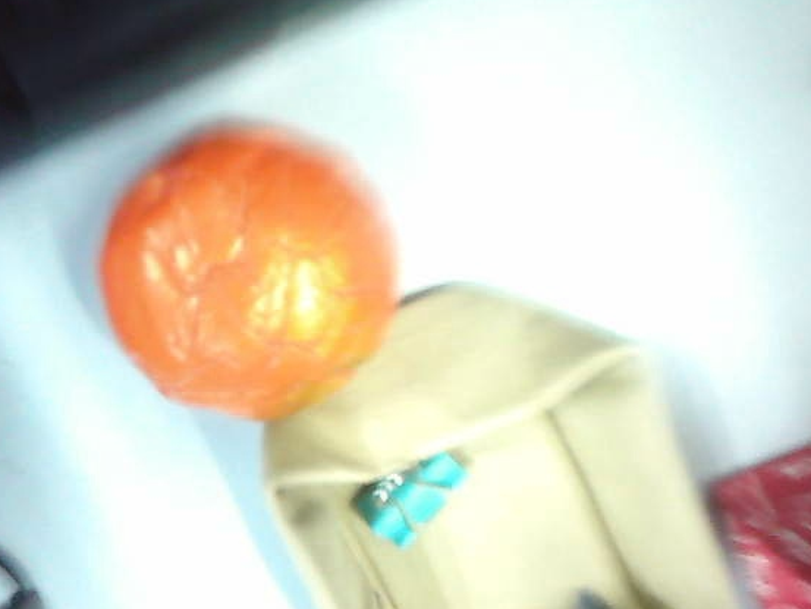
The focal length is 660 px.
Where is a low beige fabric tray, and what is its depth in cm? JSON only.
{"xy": [505, 421], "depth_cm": 19.0}
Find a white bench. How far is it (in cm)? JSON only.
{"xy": [593, 115], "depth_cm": 21.2}
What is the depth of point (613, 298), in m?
0.220
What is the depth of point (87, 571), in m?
0.214
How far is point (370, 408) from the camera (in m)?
0.193
